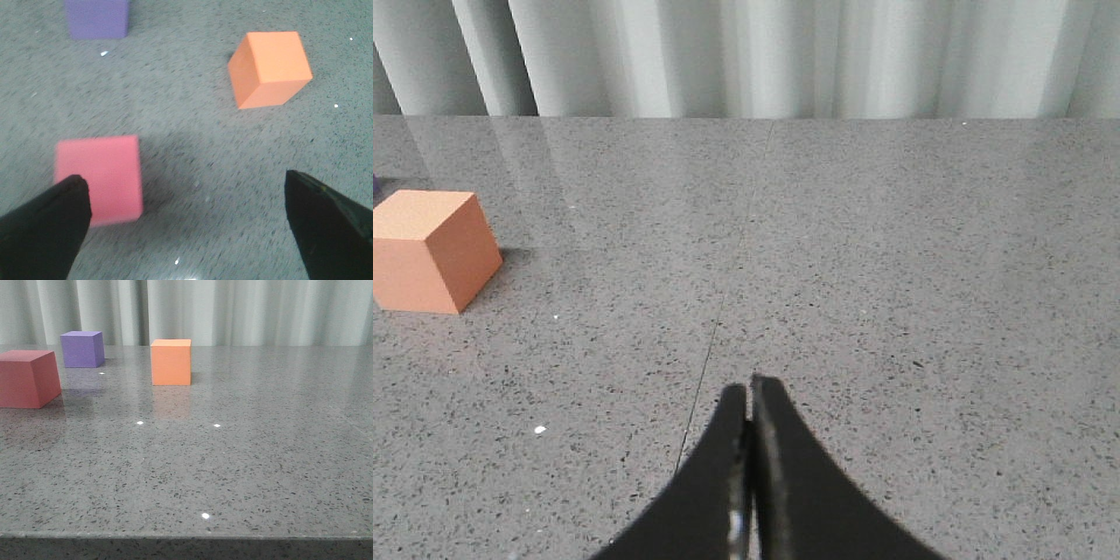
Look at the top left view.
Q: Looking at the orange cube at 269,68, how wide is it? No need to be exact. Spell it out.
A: eight centimetres
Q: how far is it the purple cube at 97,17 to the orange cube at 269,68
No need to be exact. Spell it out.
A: eighteen centimetres
